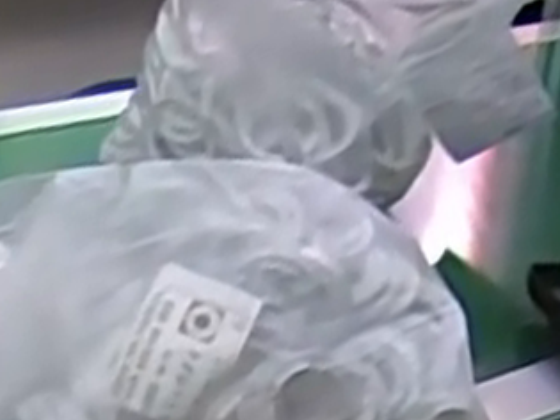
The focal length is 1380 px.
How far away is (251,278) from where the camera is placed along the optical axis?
2.080 ft

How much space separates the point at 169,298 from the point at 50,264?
8.7cm

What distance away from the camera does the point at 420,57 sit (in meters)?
0.84

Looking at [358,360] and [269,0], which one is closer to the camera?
[358,360]

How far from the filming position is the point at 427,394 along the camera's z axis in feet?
2.09

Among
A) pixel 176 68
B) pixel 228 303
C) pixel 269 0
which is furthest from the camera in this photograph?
pixel 176 68

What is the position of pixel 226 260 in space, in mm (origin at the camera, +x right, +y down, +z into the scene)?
(-25, 24, 642)

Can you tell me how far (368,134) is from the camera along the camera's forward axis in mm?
830

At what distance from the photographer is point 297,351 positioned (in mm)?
629

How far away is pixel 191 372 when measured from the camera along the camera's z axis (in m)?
0.61

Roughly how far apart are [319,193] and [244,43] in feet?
0.39

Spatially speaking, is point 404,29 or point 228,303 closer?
point 228,303

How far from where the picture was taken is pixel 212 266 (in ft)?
2.11

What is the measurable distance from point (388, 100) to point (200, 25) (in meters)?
0.13

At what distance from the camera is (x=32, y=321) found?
2.184ft

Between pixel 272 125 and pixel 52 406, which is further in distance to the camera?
pixel 272 125

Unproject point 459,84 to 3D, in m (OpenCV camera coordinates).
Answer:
(0.112, -0.078, 0.863)

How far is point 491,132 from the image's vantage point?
0.90 meters

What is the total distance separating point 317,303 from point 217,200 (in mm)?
71

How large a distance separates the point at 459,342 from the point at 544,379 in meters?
0.12

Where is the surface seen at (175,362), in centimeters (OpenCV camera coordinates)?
(-4.7, 6.8, 61.3)

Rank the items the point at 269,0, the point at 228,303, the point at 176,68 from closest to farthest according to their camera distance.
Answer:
1. the point at 228,303
2. the point at 269,0
3. the point at 176,68

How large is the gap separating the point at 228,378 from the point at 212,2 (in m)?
0.24
